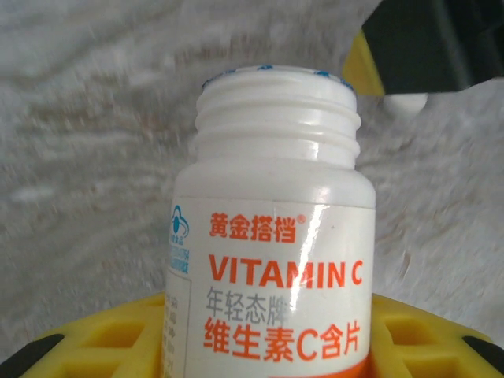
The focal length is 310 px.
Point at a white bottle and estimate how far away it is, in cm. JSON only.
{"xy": [272, 232], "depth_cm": 5.0}
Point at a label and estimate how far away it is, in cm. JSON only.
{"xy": [268, 279], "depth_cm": 4.9}
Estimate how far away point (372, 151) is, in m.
0.310
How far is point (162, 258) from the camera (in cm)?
24.7
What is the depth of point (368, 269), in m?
0.061
